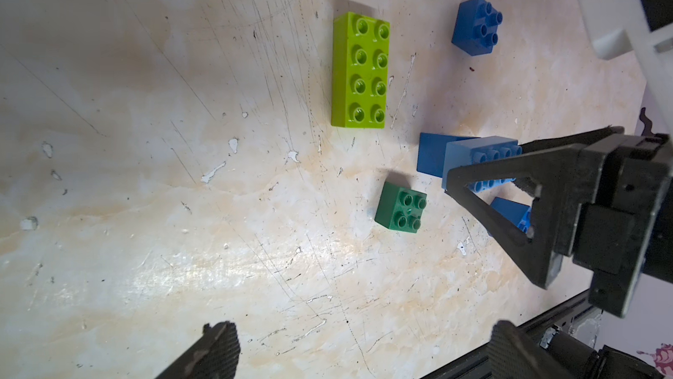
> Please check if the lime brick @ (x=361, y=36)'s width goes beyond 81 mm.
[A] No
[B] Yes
A
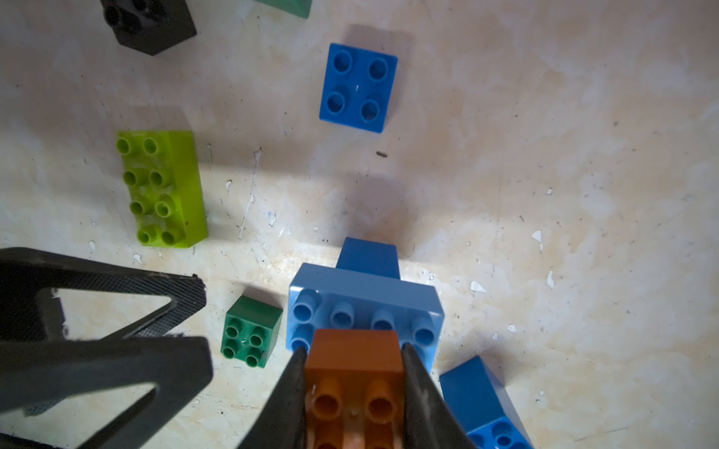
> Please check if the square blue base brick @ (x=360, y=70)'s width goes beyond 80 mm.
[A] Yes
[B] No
B
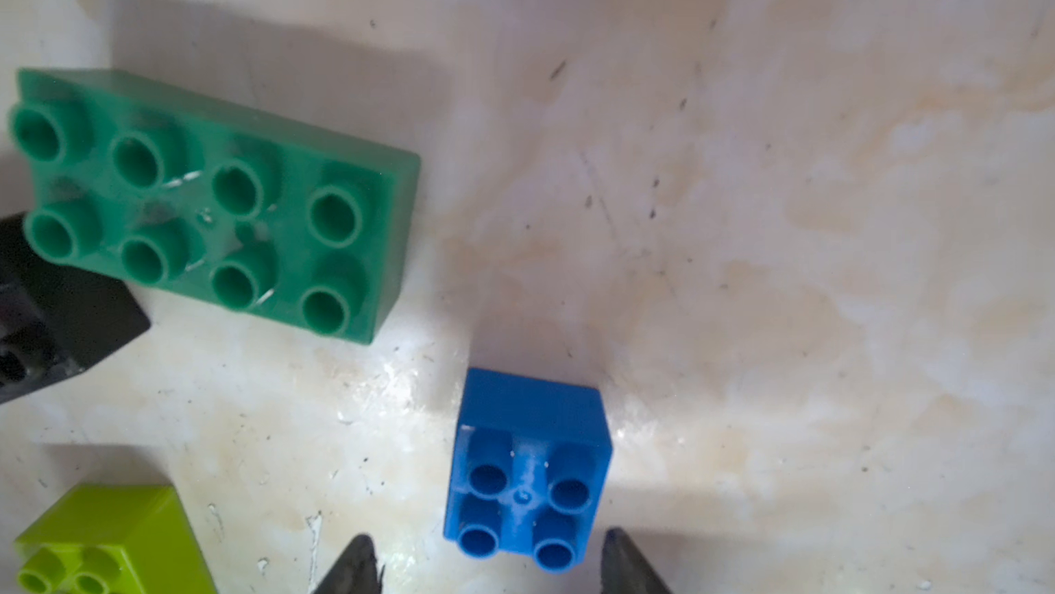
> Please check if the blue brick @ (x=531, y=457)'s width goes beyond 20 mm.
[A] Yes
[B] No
A
